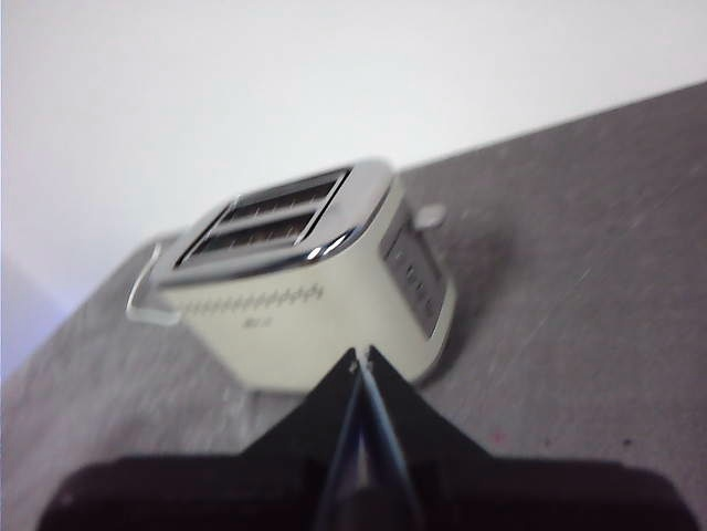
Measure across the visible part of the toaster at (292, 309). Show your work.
Real size ≈ 20.4 cm
Edge pixels: (280, 186), (300, 391)
Size in pixels = √((300 − 280)² + (391 − 186)²) = 206 px
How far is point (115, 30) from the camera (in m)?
0.825
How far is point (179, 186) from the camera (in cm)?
101.1
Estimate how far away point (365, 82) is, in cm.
76.8
